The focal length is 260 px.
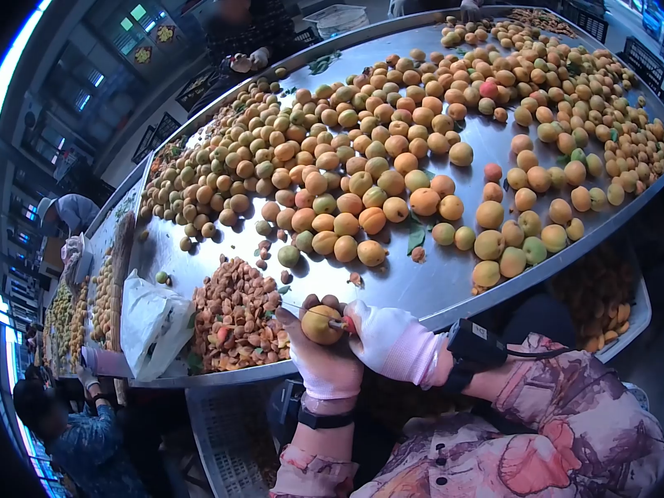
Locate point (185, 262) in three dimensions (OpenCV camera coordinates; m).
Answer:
(-0.437, 0.041, 0.672)

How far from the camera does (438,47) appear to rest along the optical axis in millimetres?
646

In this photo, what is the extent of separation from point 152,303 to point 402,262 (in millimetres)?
543

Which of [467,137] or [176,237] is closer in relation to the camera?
[467,137]

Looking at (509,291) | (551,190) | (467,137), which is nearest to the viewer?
(509,291)

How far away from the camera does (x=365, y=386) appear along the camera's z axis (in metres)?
0.47

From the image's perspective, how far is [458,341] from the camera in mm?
226

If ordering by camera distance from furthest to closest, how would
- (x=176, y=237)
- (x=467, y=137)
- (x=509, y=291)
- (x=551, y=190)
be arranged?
(x=176, y=237) → (x=467, y=137) → (x=551, y=190) → (x=509, y=291)

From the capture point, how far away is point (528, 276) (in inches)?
12.06

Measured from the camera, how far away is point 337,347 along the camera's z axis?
300 mm

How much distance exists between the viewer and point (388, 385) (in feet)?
1.53

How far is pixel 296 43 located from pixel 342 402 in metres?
1.35

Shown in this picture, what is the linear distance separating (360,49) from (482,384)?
1.09 m

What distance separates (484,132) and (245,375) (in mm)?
745

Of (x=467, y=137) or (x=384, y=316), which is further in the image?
(x=467, y=137)

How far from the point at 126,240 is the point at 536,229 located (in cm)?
116.2

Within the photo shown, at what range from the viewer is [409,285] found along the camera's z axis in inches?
16.92

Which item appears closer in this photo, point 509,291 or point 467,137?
point 509,291

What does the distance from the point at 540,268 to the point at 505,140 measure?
13.24 inches

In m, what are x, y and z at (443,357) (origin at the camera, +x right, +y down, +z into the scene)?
(0.125, 0.125, 0.252)

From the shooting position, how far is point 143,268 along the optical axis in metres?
0.75

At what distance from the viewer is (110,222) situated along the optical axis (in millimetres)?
1094

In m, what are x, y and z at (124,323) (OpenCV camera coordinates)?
(-0.508, 0.181, 0.449)
